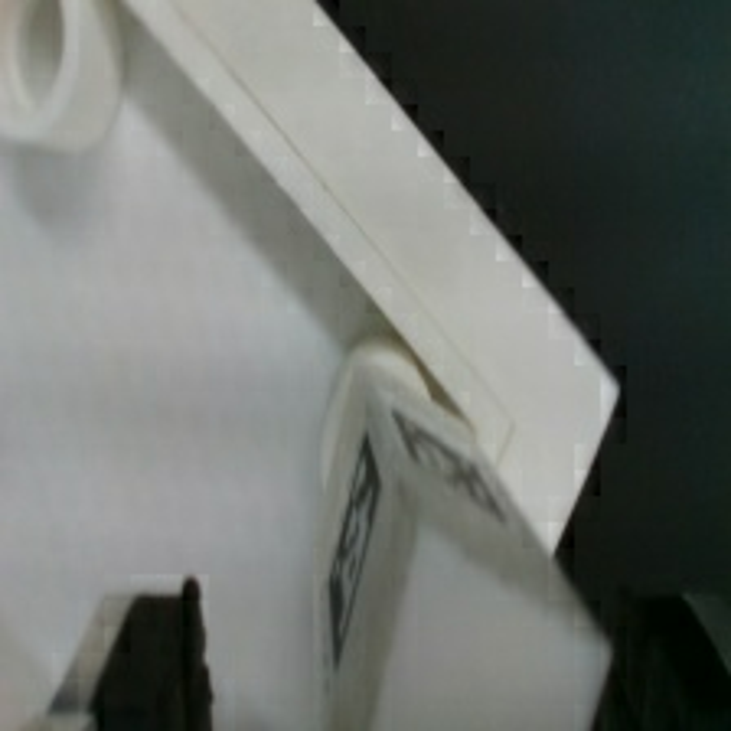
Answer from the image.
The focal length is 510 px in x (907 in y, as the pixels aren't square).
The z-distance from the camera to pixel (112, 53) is 153 millimetres.
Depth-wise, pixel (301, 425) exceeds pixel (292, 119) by 31 millimetres.
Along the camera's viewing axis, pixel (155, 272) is 164 millimetres out.
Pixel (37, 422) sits 167 millimetres from the camera.
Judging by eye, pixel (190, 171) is 161 millimetres from the camera.
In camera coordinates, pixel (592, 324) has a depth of 165 millimetres.
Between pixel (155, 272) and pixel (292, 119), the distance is 59 millimetres.
